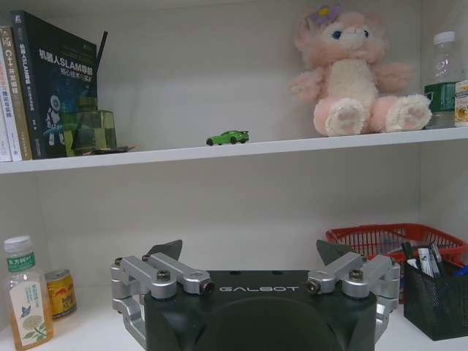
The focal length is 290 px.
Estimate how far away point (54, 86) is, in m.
0.557
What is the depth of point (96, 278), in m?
0.757
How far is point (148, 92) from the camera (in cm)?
69.0
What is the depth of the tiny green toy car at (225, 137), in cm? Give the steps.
True size ≈ 7.8 cm
Edge pixels: (206, 139), (248, 135)
Size in the image = sqrt((248 - 206)^2 + (139 - 135)^2) = 42 px
Depth = focal length * true size / size in the image = 290 * 7.8 / 42 = 53.9 cm
